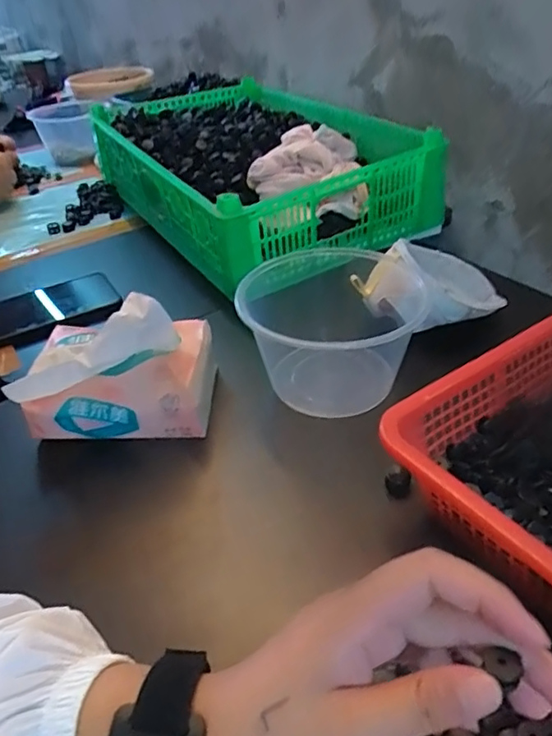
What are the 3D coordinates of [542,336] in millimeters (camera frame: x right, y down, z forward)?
(189, -22, 403)

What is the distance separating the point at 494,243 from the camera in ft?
2.399

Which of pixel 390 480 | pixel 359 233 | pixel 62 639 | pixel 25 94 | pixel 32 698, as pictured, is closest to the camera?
pixel 32 698

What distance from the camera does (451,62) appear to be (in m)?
0.690

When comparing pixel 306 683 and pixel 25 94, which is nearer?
pixel 306 683

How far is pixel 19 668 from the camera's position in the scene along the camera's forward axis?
0.243 m

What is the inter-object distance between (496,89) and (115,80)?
731 mm

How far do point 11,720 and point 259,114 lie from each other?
74.6 cm

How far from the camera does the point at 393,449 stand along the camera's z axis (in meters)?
0.328

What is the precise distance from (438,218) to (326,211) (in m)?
0.144

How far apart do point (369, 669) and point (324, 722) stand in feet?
0.085

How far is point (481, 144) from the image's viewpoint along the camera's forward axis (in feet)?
2.276

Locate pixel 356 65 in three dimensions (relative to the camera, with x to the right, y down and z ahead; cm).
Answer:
(12.3, -45.9, 86.3)

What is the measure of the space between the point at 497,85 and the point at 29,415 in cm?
60.4

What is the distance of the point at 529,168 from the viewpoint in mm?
658

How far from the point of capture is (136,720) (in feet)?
0.712

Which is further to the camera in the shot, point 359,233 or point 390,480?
point 359,233

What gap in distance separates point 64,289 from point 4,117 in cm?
87.8

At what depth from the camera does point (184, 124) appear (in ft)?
2.479

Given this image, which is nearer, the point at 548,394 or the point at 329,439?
the point at 548,394

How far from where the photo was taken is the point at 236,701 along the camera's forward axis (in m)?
0.219

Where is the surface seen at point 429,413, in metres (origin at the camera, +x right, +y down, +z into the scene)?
(0.095, 0.028, 0.354)

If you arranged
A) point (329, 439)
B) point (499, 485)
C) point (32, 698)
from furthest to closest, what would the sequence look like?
1. point (329, 439)
2. point (499, 485)
3. point (32, 698)
